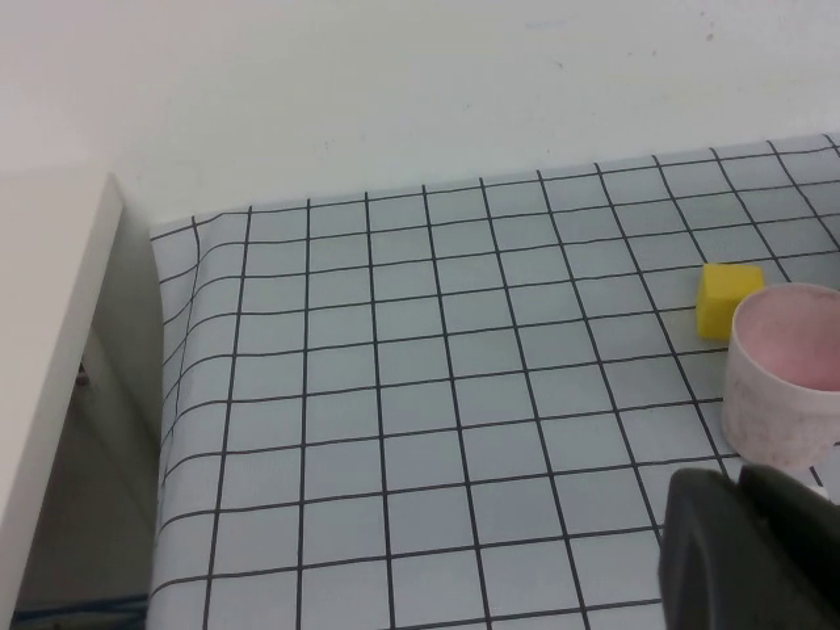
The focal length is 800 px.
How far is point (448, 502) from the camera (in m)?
0.49
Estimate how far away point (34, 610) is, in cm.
124.7
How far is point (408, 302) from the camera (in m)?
0.63
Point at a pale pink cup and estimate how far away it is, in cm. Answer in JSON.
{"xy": [803, 399], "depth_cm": 43.2}
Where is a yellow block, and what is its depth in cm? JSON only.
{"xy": [725, 282], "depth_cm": 55.6}
